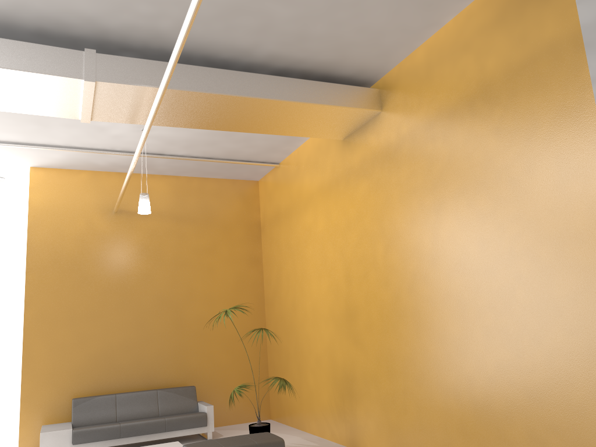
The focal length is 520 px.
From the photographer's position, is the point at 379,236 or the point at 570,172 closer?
the point at 570,172

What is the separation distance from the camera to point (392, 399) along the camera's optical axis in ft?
19.5

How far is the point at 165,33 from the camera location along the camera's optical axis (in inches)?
200

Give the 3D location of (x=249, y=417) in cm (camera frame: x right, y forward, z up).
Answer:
(-87, 920, -345)

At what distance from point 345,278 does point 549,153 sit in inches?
136

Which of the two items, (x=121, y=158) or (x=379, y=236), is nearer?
(x=379, y=236)

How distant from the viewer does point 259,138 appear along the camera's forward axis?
8.02m

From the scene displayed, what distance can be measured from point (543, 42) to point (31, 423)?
8374 millimetres

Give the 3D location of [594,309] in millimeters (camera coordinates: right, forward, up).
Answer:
(2126, 3701, -616)

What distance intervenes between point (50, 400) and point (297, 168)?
533cm

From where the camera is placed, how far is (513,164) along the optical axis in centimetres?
441

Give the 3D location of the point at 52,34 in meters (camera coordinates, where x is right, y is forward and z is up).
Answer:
(-2.37, 4.97, 1.82)

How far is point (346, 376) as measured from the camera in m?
6.90

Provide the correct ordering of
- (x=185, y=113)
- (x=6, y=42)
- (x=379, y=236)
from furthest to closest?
(x=379, y=236), (x=185, y=113), (x=6, y=42)

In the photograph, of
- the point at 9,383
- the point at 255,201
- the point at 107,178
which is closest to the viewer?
the point at 9,383

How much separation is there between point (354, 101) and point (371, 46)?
0.73m

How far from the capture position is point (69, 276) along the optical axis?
334 inches

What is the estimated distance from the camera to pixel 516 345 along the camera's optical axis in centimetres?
433

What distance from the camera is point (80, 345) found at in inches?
329

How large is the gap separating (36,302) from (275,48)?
5707mm

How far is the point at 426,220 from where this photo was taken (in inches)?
214

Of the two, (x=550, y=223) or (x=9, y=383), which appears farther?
(x=9, y=383)

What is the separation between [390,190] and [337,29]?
1.91 m
